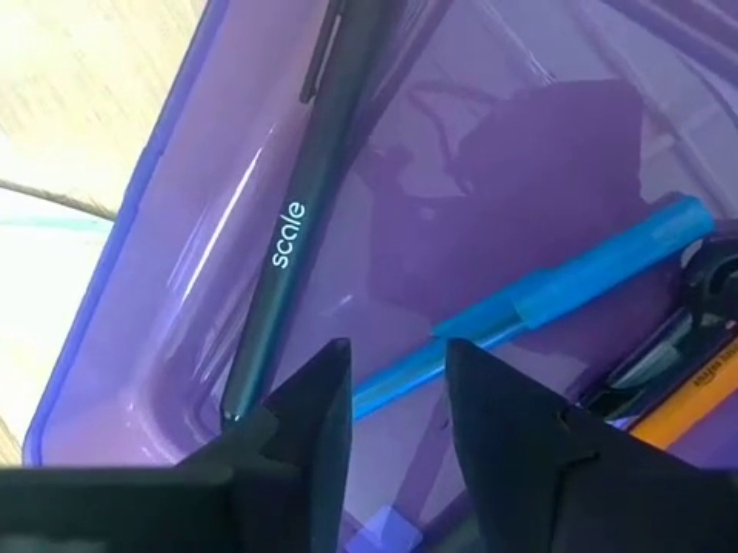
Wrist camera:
Question: Seen from the wrist camera, is moving the blue pen @ <552, 291> toward the black pen @ <354, 23> a move to the right or to the left?
Answer: Left.

Question: Using the black pen @ <354, 23> as the anchor, which vertical direction in the image is the blue pen @ <552, 291>? Answer up or down.
Answer: Down.

